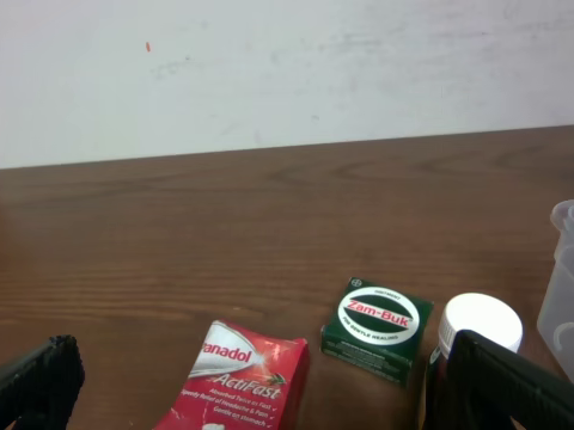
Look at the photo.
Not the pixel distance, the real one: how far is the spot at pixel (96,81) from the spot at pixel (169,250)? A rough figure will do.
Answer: It's about 13 in.
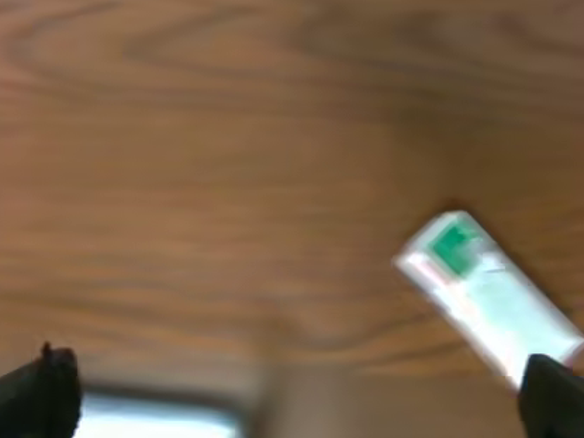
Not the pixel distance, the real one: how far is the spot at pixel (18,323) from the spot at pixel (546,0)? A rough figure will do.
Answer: It's about 19 in.
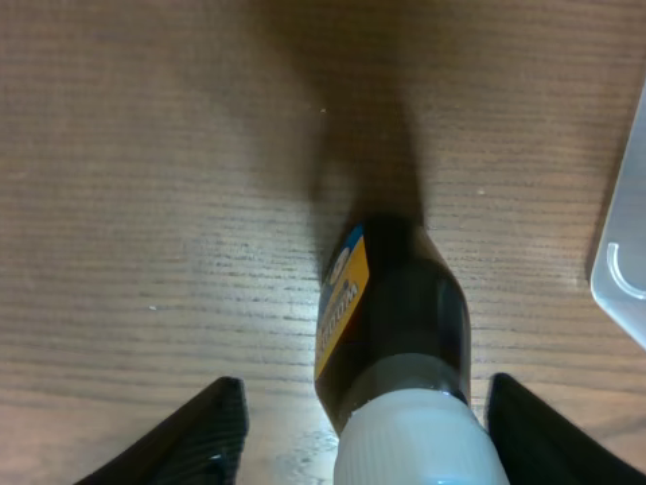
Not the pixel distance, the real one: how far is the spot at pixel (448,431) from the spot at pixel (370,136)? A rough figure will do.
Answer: It's about 4 in.
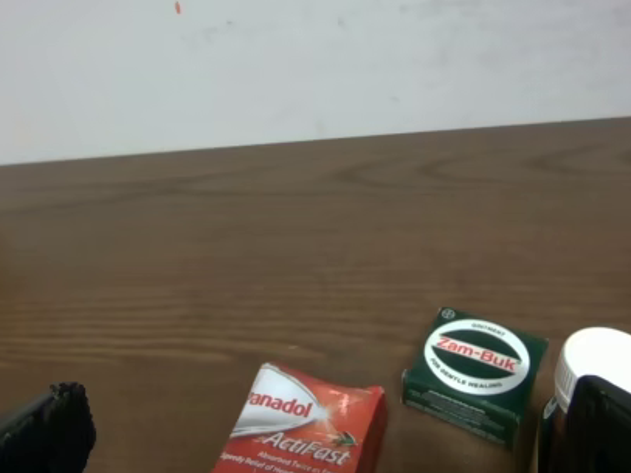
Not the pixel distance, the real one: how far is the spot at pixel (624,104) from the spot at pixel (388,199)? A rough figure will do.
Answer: It's about 13 in.
